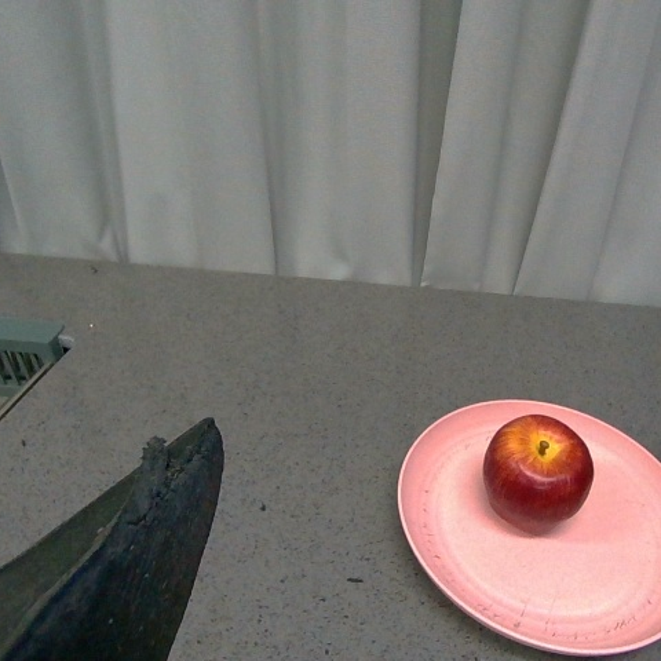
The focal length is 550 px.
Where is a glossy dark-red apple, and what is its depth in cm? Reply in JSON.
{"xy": [537, 473], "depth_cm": 38.1}
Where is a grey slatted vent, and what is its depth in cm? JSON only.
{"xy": [4, 355], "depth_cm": 60.5}
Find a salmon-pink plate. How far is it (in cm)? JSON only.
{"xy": [576, 585], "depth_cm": 37.9}
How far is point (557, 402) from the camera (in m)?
0.556
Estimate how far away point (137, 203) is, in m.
0.705
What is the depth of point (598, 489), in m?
0.450
